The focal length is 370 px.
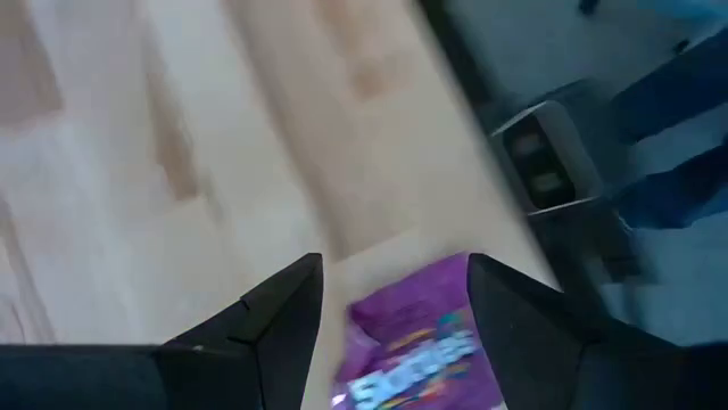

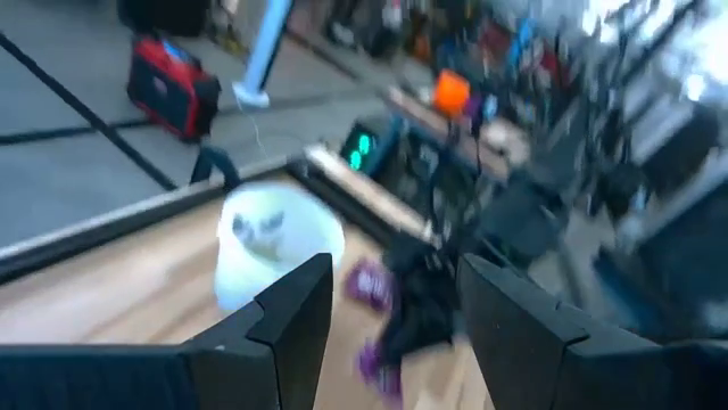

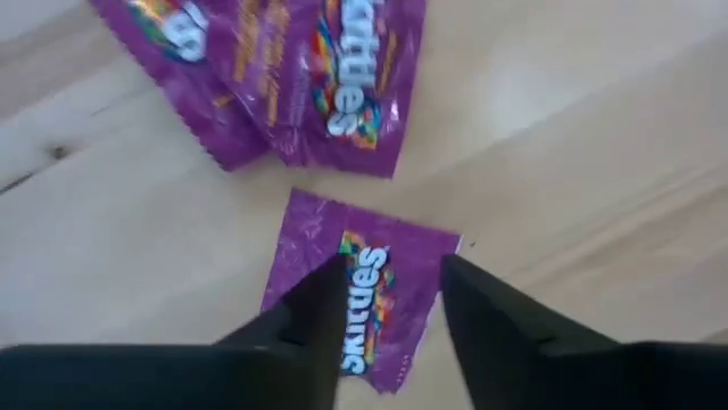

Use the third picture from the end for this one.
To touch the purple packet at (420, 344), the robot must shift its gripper 1.4 cm to the right, 5.9 cm down and 3.9 cm forward.
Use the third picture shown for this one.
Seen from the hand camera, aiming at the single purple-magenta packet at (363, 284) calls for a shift down.
